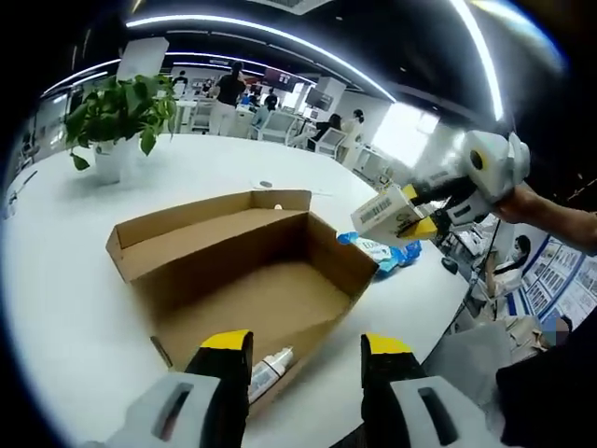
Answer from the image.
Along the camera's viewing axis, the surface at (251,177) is 57.5 centimeters out.
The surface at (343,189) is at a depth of 80.6 centimeters.
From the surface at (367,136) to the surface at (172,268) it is 547.3 centimeters.
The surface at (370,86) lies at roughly 376.2 centimeters from the camera.
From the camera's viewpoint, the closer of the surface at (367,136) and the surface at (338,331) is the surface at (338,331).
